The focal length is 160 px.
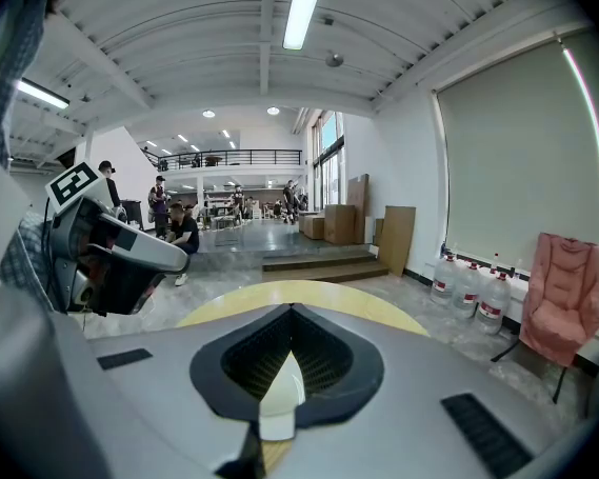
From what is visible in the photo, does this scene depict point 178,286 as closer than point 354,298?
No

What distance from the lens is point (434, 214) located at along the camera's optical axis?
155.8 cm

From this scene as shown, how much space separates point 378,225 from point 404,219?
1.867ft

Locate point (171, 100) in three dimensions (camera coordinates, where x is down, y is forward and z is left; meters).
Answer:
(-2.057, 1.457, 1.911)

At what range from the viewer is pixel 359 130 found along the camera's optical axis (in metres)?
2.71

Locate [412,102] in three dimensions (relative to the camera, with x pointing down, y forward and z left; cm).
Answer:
(-179.2, 145.5, -154.0)

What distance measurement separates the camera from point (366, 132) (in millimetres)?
2502

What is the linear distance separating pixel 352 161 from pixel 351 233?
5.324 feet

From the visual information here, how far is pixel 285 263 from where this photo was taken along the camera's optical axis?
220.9 centimetres

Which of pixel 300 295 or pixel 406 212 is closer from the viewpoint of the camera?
pixel 300 295

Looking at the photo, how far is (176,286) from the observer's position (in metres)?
1.80

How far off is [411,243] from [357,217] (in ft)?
3.40

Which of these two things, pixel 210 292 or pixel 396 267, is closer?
pixel 210 292

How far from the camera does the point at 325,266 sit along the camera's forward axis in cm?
228.8

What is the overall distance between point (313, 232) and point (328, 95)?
2396 mm

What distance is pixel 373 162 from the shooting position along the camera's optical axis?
98.93 inches

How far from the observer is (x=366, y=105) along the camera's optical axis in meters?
2.08
